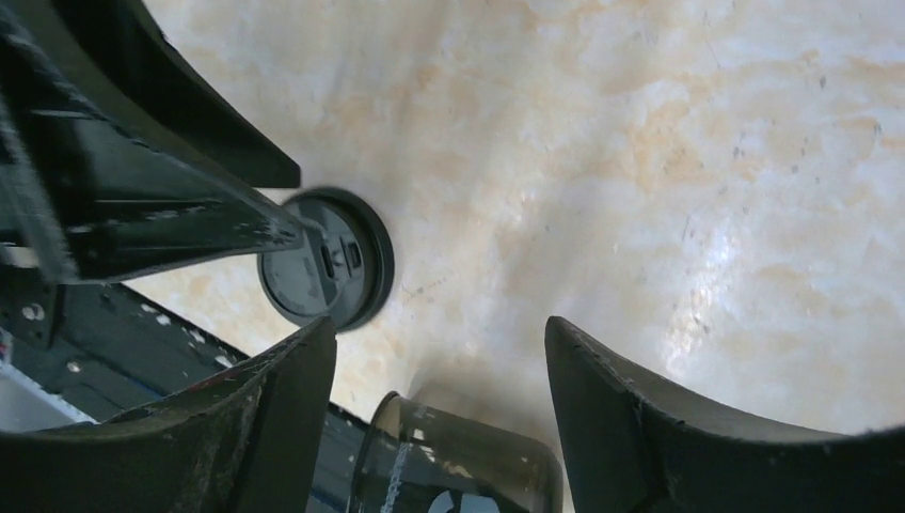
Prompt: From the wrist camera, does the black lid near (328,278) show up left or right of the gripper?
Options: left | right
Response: left

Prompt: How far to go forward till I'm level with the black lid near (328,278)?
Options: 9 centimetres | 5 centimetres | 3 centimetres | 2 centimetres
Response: 9 centimetres

